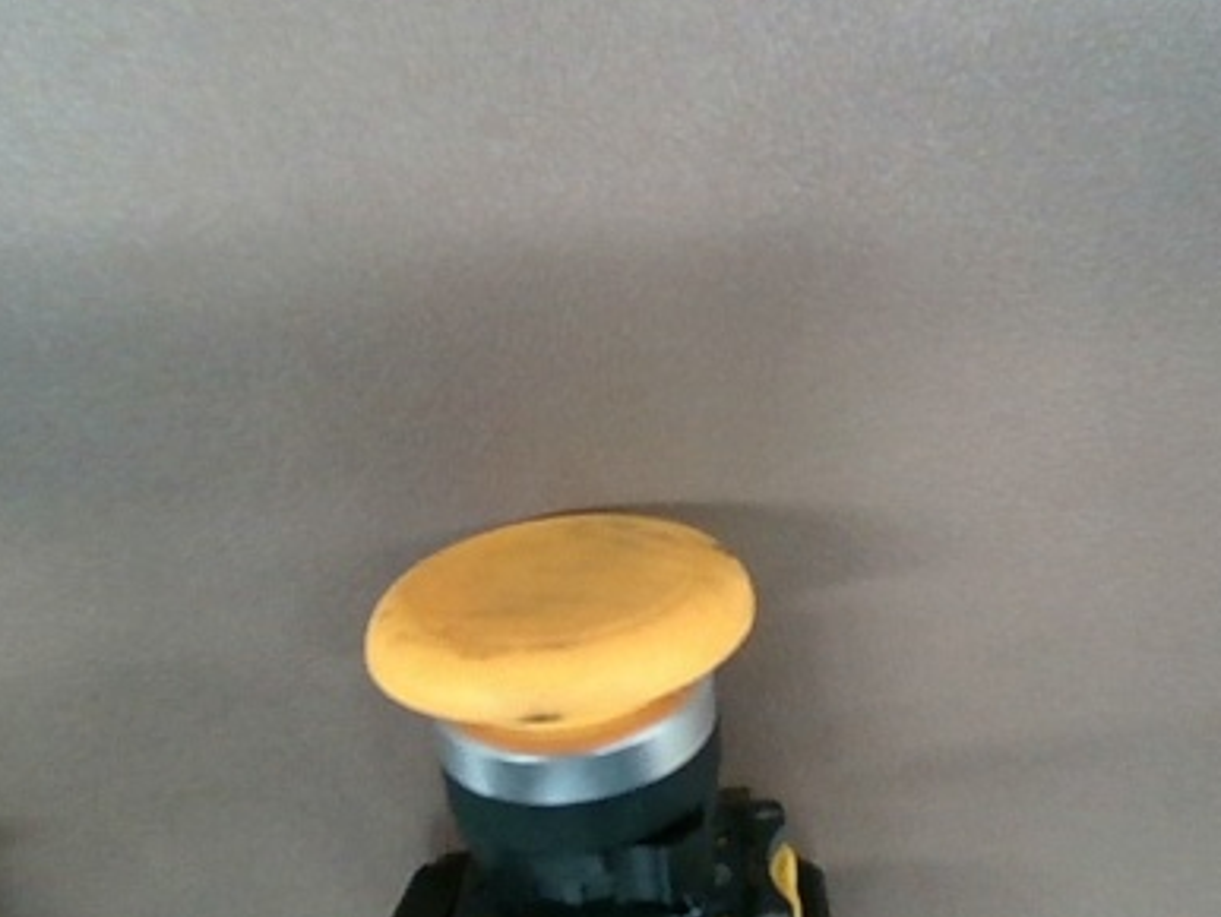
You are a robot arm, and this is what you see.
To fit around the yellow button at pixel column 548, row 633, the fingers should spread 38 millimetres.
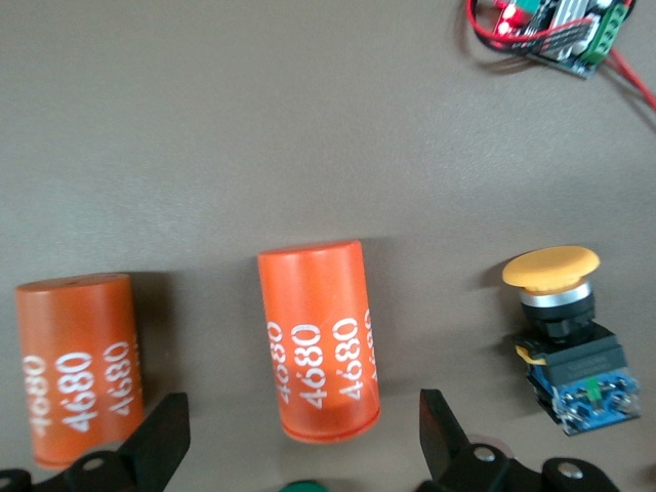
To fit around the orange cylinder at pixel column 313, row 282, the fingers should spread 44 millimetres.
